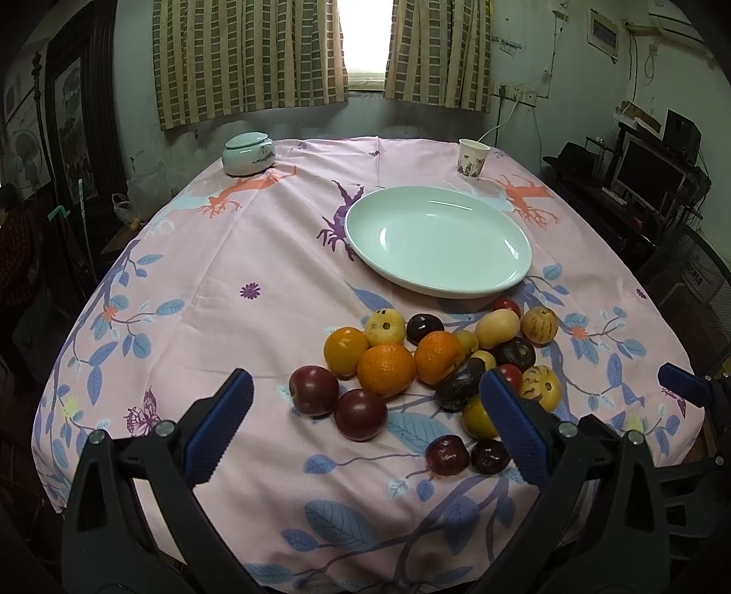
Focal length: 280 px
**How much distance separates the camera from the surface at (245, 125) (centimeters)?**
106.5 cm.

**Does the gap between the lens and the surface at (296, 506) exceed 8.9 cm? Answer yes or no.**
Yes.

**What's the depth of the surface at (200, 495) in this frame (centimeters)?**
13.8 cm.

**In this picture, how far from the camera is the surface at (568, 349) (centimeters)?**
24.4 cm.

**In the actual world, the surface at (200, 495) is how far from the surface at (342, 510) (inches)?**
4.2 in.

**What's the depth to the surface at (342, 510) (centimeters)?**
14.2 cm.

